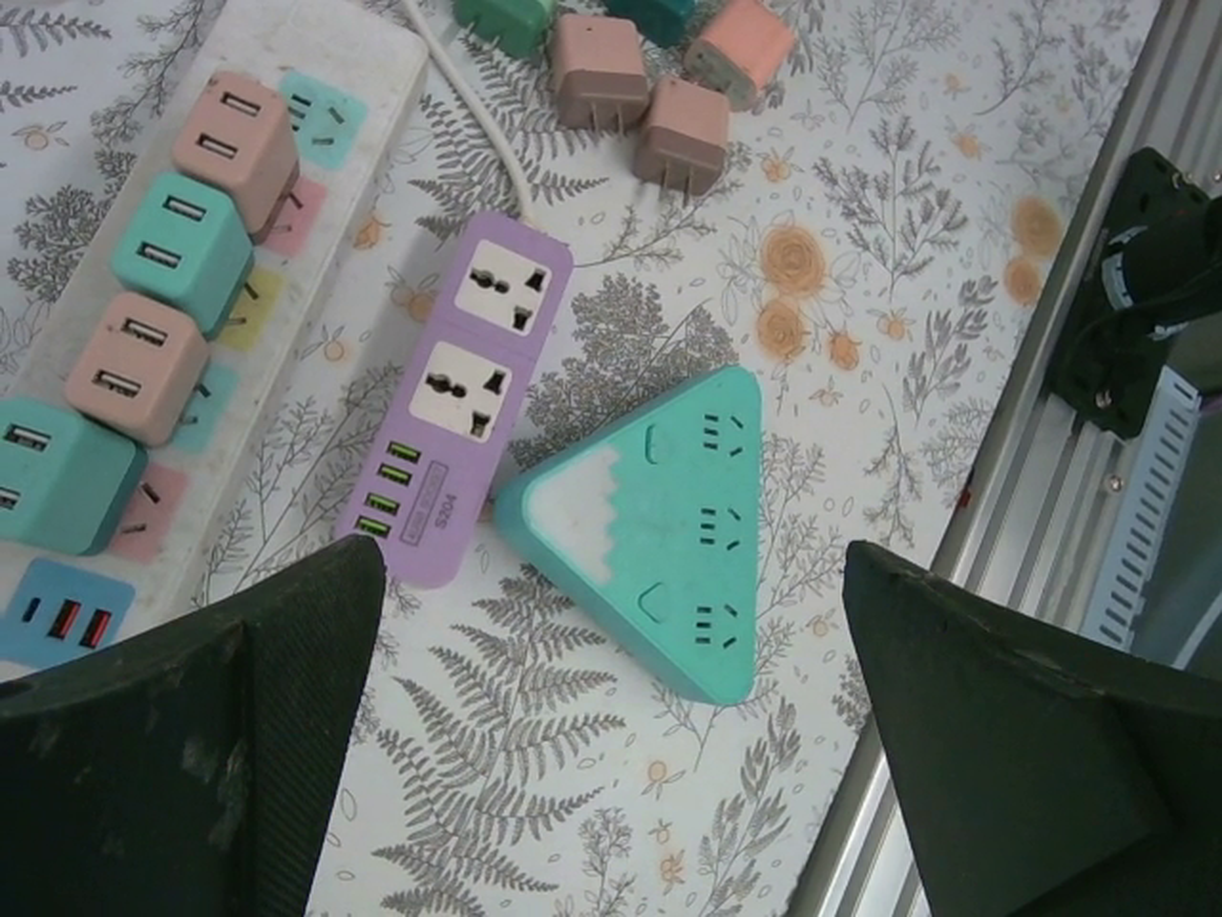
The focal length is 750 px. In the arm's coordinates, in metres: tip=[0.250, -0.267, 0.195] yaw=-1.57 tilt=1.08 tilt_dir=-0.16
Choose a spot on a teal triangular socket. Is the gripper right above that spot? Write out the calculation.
Teal triangular socket: at (659, 526)
Spot straight below the gripper: (489, 580)
Error right in the picture ≈ 0.065 m
Error up in the picture ≈ 0.022 m
Picture right, in the arm's axes = (cos(yaw), sin(yaw)) = (cos(-1.57), sin(-1.57)) = (0.001, -1.000)
Picture up, in the arm's axes = (-sin(yaw), cos(yaw)) = (1.000, 0.001)
Move = error right · picture right + error up · picture up = 0.065 · (0.001, -1.000) + 0.022 · (1.000, 0.001) = (0.022, -0.065) m
Target = tip + move = (0.250, -0.267) + (0.022, -0.065) = (0.272, -0.332) m
Length of the move = √(0.022² + (-0.065)²) = 0.069 m
Lined up (within 0.02 m)? 0.069 ≥ 0.02, so no
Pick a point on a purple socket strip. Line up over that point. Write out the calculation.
Purple socket strip: at (459, 392)
Spot straight below the gripper: (489, 580)
Error right in the picture ≈ -0.018 m
Error up in the picture ≈ 0.075 m
Picture right, in the arm's axes = (cos(yaw), sin(yaw)) = (cos(-1.57), sin(-1.57)) = (0.001, -1.000)
Picture up, in the arm's axes = (-sin(yaw), cos(yaw)) = (1.000, 0.001)
Move = error right · picture right + error up · picture up = -0.018 · (0.001, -1.000) + 0.075 · (1.000, 0.001) = (0.075, 0.018) m
Target = tip + move = (0.250, -0.267) + (0.075, 0.018) = (0.325, -0.249) m
Length of the move = √(0.075² + 0.018²) = 0.077 m
Lined up before the move (within 0.02 m)? 0.077 ≥ 0.02, so no
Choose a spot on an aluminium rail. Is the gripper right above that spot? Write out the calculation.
Aluminium rail: at (1070, 574)
Spot straight below the gripper: (489, 580)
Error right in the picture ≈ 0.334 m
Error up in the picture ≈ 0.008 m
Picture right, in the arm's axes = (cos(yaw), sin(yaw)) = (cos(-1.57), sin(-1.57)) = (0.001, -1.000)
Picture up, in the arm's axes = (-sin(yaw), cos(yaw)) = (1.000, 0.001)
Move = error right · picture right + error up · picture up = 0.334 · (0.001, -1.000) + 0.008 · (1.000, 0.001) = (0.008, -0.334) m
Target = tip + move = (0.250, -0.267) + (0.008, -0.334) = (0.258, -0.601) m
Length of the move = √(0.008² + (-0.334)²) = 0.334 m
Lined up (within 0.02 m)? 0.334 ≥ 0.02, so no
